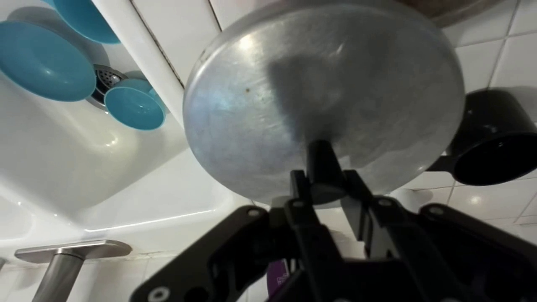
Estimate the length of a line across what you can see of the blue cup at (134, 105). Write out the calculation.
Physical size ≈ 10.1 cm
Edge pixels: (118, 83), (152, 129)
Size in the image = sqrt((152 - 118)^2 + (129 - 83)^2) = 57 px
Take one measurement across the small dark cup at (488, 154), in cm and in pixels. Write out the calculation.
Physical size ≈ 8.4 cm
Edge pixels: (473, 185), (517, 102)
Size in the image = sqrt((517 - 473)^2 + (185 - 102)^2) = 94 px
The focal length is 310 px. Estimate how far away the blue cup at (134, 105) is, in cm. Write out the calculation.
Distance = focal length * physical size / size in the image = 310 * 10.1 / 57 = 54.9 cm
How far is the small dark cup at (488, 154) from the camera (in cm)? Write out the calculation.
Distance = focal length * physical size / size in the image = 310 * 8.4 / 94 = 27.7 cm
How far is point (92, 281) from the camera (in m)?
0.656
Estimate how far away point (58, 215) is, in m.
0.561
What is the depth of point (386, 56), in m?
0.134
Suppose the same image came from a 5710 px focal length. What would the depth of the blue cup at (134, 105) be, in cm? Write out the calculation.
Distance = focal length * physical size / size in the image = 5710 * 10.1 / 57 = 1011.8 cm
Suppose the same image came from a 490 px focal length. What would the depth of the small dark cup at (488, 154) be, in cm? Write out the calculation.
Distance = focal length * physical size / size in the image = 490 * 8.4 / 94 = 43.8 cm
